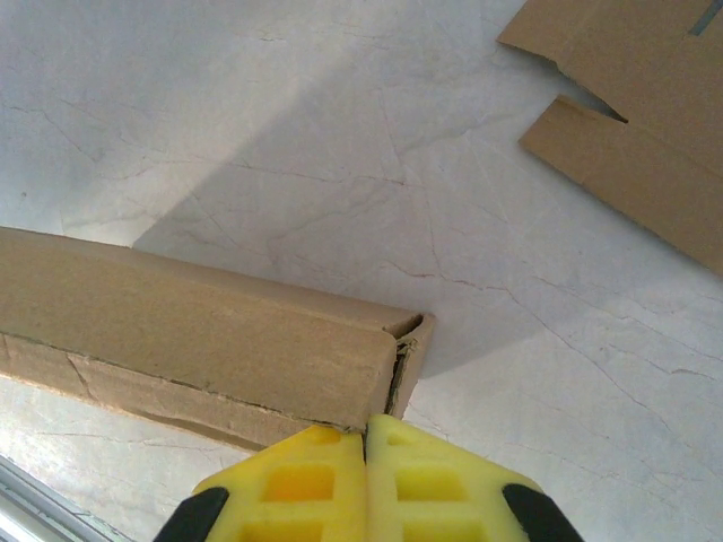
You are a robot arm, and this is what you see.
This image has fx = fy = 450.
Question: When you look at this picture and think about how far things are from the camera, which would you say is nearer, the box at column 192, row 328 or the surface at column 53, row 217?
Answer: The box at column 192, row 328.

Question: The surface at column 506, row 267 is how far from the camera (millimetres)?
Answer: Roughly 241 mm.

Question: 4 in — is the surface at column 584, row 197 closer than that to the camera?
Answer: No.

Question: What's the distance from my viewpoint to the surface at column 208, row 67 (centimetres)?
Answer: Roughly 28.3 cm.

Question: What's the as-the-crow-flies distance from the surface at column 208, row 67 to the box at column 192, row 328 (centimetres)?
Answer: Roughly 22.9 cm.

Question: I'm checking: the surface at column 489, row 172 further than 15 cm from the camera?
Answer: Yes.

